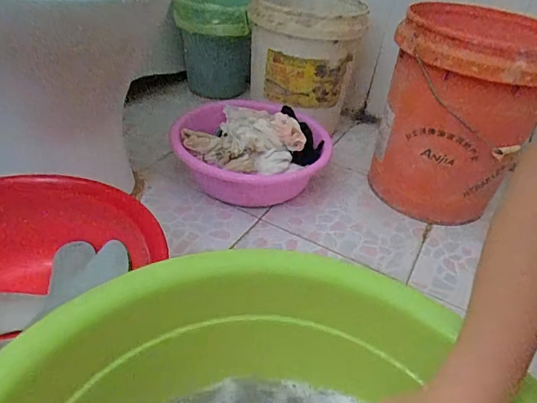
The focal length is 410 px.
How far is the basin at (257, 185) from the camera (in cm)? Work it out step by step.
Opposite edges: (169, 143), (332, 154)
Real span ≈ 35.8 cm
Span in the image = √((332 - 169)² + (154 - 143)²) = 163 px
Distance = focal length · real span / span in the image = 410 · 35.8 / 163 = 90.0 cm
